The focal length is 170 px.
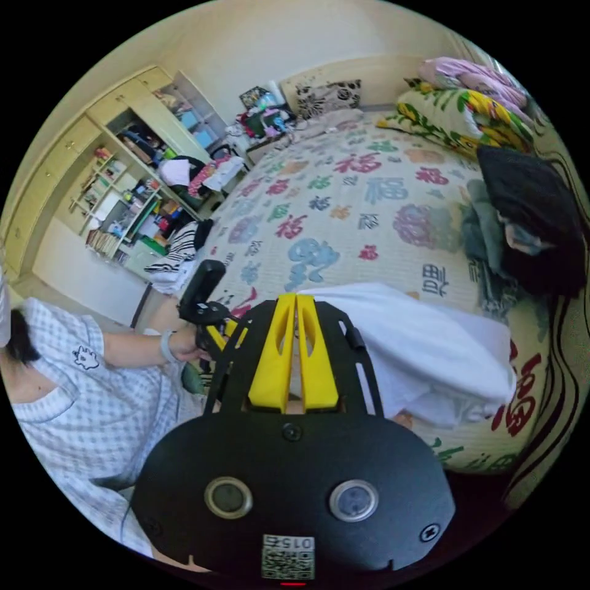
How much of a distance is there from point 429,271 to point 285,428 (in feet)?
1.221

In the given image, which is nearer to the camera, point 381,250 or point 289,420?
point 289,420

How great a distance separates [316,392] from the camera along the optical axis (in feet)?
0.201

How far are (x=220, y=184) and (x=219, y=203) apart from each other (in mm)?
1085

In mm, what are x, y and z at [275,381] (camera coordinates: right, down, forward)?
(-9, 33, 65)

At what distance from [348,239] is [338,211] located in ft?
0.388

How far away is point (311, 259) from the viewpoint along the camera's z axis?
418 mm

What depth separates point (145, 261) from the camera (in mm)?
1571

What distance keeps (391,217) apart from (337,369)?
43.7 cm

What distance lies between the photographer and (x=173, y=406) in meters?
0.285

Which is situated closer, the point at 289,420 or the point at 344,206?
the point at 289,420

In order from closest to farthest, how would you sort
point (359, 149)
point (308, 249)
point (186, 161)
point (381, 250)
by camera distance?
point (381, 250) → point (308, 249) → point (359, 149) → point (186, 161)

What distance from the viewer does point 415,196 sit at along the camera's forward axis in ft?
1.185

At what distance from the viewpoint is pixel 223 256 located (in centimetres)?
61.5

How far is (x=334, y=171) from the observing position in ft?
1.817

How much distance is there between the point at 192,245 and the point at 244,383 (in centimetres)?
84.9

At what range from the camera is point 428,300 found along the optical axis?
269mm

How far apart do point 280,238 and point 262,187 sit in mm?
472

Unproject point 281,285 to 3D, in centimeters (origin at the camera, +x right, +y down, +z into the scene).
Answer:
(-3.7, -3.7, 42.7)

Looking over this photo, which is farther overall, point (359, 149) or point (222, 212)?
point (222, 212)

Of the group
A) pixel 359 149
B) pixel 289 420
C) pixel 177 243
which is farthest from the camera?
pixel 177 243

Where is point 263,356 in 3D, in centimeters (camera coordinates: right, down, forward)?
(-1.5, 2.5, 7.6)

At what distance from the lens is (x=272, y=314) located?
0.099 meters
